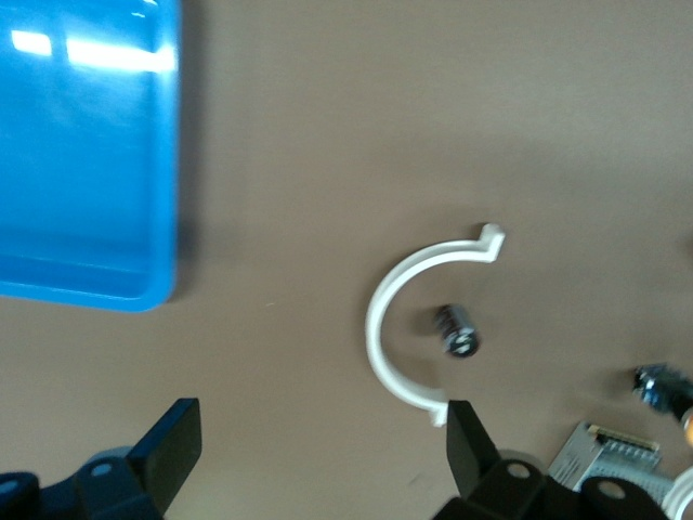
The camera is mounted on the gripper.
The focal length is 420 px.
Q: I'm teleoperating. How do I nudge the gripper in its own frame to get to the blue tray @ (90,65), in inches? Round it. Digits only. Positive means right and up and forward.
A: [-7, 8, 6]
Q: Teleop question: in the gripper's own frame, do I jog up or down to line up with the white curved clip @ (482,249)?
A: up
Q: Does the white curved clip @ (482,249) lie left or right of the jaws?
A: right
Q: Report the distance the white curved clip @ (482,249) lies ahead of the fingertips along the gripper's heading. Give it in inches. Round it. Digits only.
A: 8
